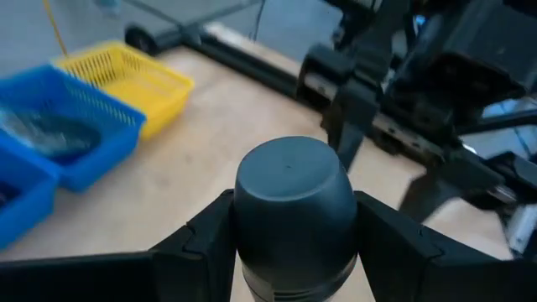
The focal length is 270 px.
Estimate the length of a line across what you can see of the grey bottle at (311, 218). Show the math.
Physical span: about 3.9 cm
Edges: (235, 218), (357, 218)
Span in the image = 357 - 235 = 122 px
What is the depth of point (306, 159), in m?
0.09
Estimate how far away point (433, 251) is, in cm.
6.1
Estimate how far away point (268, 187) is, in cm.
8.2
